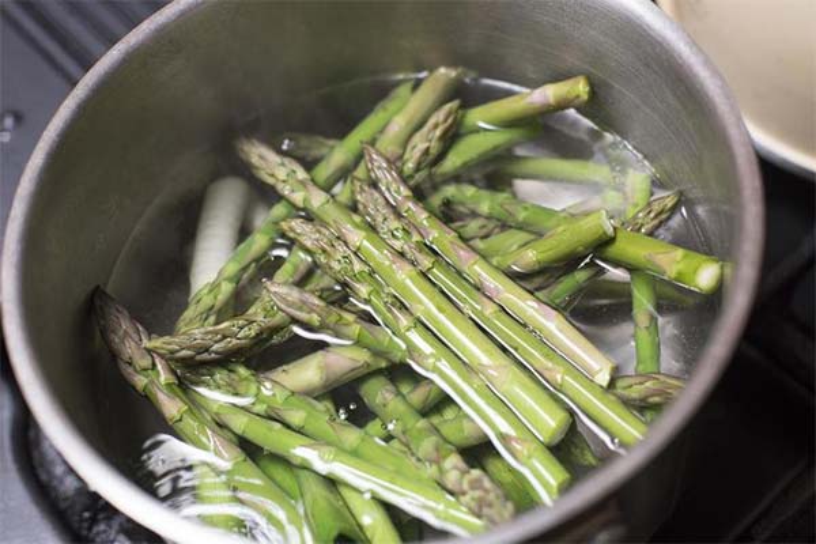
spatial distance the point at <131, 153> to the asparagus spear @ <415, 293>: 103 mm
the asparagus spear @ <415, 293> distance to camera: 412 mm
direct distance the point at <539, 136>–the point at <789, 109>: 79 mm
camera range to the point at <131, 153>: 448 mm
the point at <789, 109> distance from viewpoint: 454 mm
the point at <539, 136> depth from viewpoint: 477 mm
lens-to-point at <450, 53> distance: 482 mm
